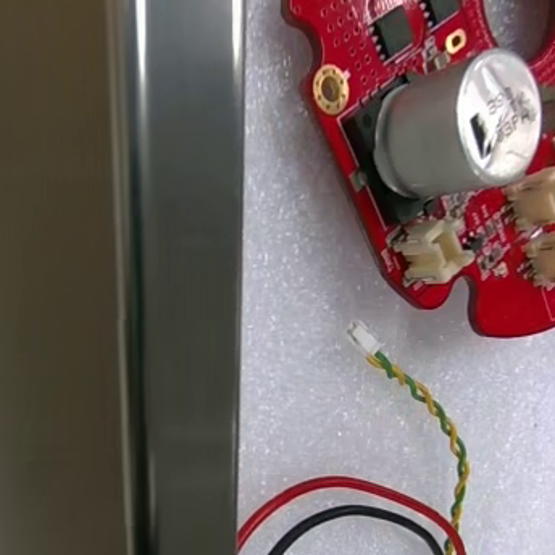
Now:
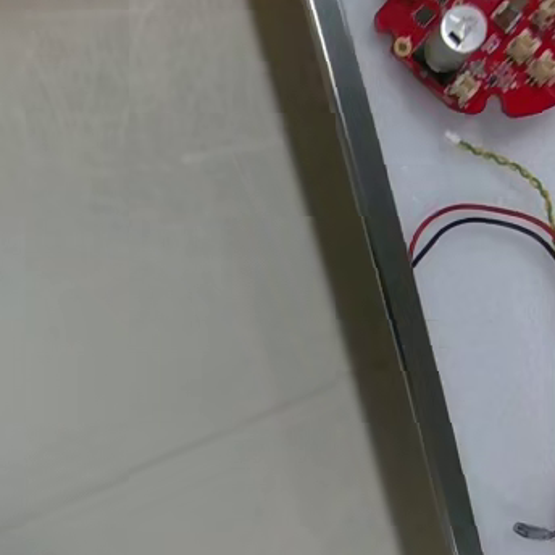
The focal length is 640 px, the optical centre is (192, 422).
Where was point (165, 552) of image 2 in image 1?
out of view
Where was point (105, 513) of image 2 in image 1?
out of view
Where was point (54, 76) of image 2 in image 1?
out of view
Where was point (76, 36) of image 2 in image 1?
out of view
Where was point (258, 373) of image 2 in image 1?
out of view
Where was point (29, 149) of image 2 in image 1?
out of view
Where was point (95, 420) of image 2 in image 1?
out of view
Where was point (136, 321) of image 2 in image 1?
out of view
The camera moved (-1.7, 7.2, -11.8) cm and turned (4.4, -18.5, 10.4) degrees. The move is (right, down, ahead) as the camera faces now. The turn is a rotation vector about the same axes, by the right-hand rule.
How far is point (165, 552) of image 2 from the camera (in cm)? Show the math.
Same point in image 1: out of view, so can't triangulate
Depth by eye ≈ 24.1 cm
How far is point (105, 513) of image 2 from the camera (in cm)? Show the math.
Same point in image 1: out of view, so can't triangulate
Depth by eye ≈ 23.4 cm
